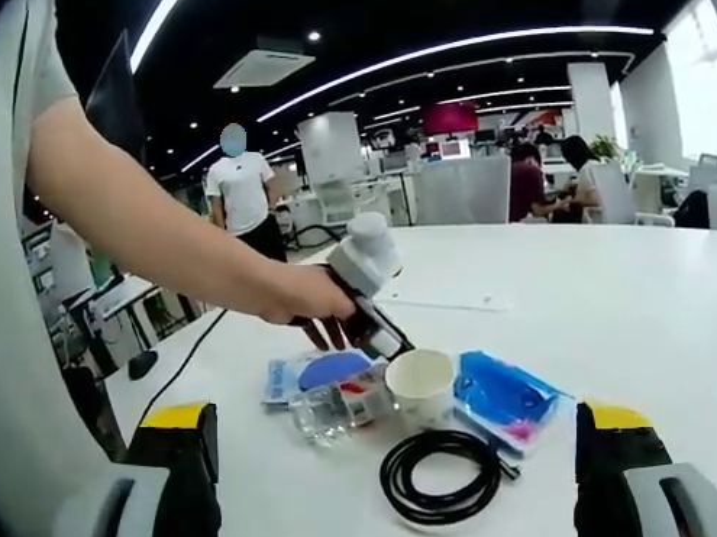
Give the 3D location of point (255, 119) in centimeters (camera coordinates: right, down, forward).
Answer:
(-189.2, -265.4, 483.5)

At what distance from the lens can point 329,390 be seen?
13.93 inches

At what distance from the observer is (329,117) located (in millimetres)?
4952

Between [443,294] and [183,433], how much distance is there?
1.944 feet

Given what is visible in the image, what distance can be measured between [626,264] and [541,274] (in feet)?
0.773

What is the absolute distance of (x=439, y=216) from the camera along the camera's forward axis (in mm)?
1264

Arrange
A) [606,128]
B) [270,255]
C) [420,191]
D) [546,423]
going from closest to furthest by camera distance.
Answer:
[546,423], [420,191], [270,255], [606,128]

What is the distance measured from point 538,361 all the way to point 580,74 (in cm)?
555.6

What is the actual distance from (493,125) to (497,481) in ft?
20.622

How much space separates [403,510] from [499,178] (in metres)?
1.136

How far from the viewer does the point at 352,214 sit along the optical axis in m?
3.193

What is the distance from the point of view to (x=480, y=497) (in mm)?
201

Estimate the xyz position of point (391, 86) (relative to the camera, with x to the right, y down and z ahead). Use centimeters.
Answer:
(55.1, -341.2, 499.2)

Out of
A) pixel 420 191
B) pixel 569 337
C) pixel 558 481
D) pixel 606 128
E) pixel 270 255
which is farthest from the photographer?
pixel 606 128

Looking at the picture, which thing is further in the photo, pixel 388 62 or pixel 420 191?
pixel 388 62

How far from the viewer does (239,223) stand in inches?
75.79

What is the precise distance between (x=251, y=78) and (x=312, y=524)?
3.898 meters

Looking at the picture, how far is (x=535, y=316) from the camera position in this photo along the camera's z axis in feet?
1.501

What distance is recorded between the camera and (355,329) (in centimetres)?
31.2

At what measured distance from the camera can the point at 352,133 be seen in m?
5.095

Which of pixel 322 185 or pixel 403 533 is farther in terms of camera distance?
pixel 322 185

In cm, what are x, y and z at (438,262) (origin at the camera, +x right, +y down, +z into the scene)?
(21.4, -1.6, 80.6)
